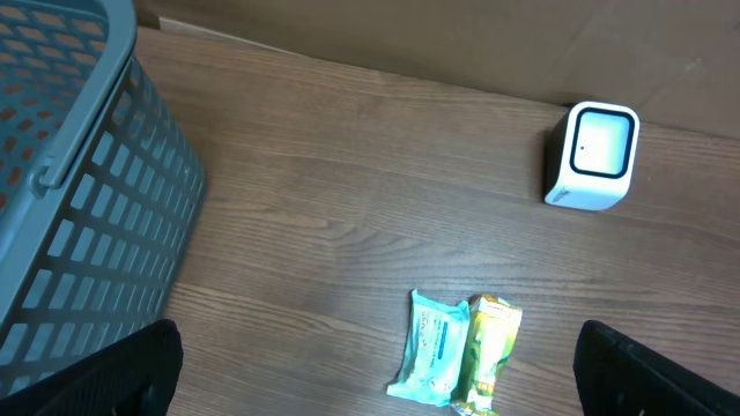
From what the wrist cam shows, up or down to be dead-on the packet at (424, 385)?
down
Lateral offset direction of the packet at (424, 385) relative to the TCP: left or right?
right
What is the depth gap between the gripper fingertips and the packet at (424, 385), along the approach direction only? Roughly is fine.
226 mm
